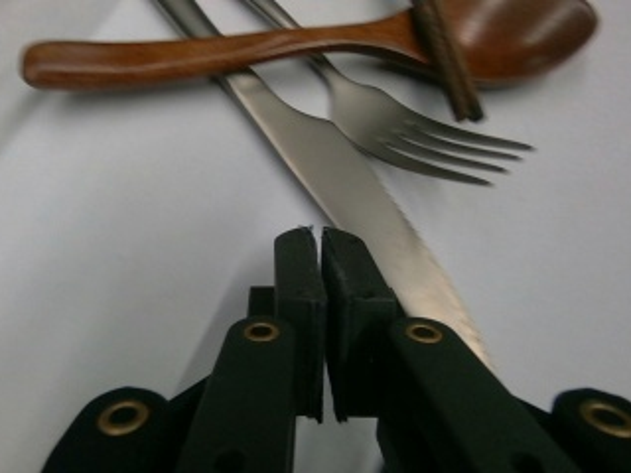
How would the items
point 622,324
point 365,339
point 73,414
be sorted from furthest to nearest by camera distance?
point 622,324 > point 73,414 > point 365,339

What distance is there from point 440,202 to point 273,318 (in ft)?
0.26

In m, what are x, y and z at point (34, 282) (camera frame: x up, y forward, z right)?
(-0.013, 0.114, -0.079)

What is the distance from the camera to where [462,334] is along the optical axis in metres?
0.12

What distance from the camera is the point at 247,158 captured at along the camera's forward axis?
0.14 meters

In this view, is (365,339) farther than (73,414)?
No

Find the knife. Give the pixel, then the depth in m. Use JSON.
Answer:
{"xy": [353, 188], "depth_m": 0.128}

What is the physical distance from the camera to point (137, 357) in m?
0.11

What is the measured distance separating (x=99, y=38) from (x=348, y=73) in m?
0.09

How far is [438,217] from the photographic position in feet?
0.43

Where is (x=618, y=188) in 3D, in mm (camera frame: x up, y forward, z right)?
(15, 141, 94)

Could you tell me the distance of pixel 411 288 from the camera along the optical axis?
0.12 m

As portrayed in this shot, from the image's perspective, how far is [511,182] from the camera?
0.457ft

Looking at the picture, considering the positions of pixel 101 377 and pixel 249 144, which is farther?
pixel 249 144

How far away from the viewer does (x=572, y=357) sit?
11.8 cm

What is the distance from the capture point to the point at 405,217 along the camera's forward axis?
0.13m

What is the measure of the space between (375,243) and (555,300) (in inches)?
2.06

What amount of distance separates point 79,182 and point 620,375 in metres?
0.16
